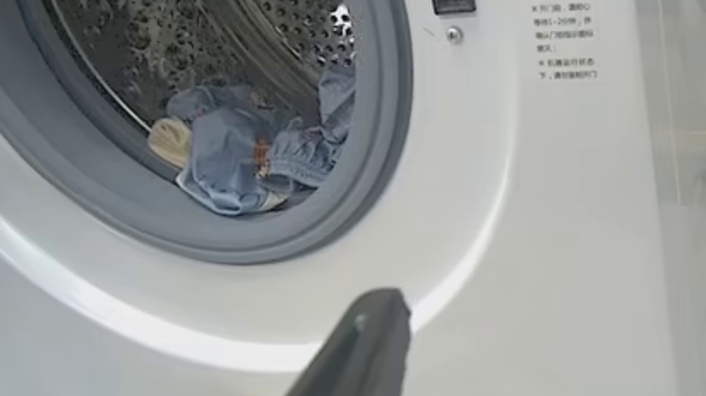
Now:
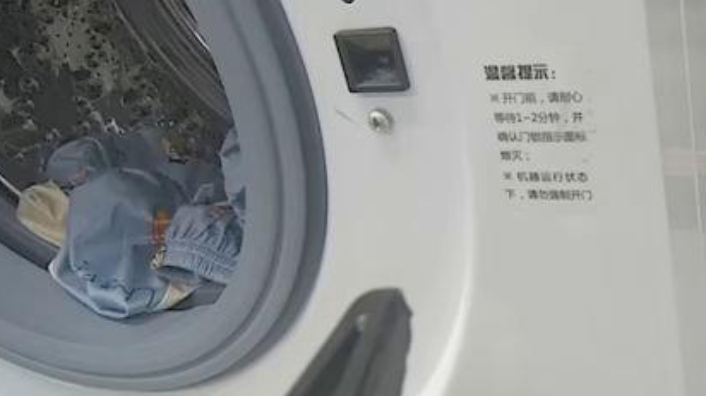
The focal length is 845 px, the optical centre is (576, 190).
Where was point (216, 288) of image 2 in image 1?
[309, 190]
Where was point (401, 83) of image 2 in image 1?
[470, 7]
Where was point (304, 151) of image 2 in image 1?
[399, 58]
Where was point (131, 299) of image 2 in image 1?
[242, 199]
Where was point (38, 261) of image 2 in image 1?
[166, 176]
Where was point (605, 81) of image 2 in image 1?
out of view
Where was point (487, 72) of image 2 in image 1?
out of view
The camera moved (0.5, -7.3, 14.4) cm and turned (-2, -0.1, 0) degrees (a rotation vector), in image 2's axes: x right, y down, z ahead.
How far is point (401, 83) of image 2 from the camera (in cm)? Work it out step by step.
In image 1: (470, 7)
Lens distortion: small
Without the rotation = (470, 7) rotated by (2, 0.1, 0) degrees = (471, -24)
Parallax in y = -24 - 83 = -107 px
Pixels from centre = -24 - 190 = -214 px
Depth = (focal length * move down - pixels from centre * move ahead) / parallax = (845 * (-7.3) - (-214) * 14.4) / (-107) = (-6168.5 - (-3081.6)) / (-107) = -3086.9 / (-107) = 28.8 cm
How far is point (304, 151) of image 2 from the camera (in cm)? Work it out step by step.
In image 1: (399, 58)
Lens distortion: small
Without the rotation = (399, 58) rotated by (2, 0.1, 0) degrees = (399, 28)
Parallax in y = 28 - 151 = -123 px
Pixels from centre = 28 - 190 = -162 px
Depth = (focal length * move down - pixels from centre * move ahead) / parallax = (845 * (-7.3) - (-162) * 14.4) / (-123) = (-6168.5 - (-2332.8)) / (-123) = -3835.7 / (-123) = 31.2 cm
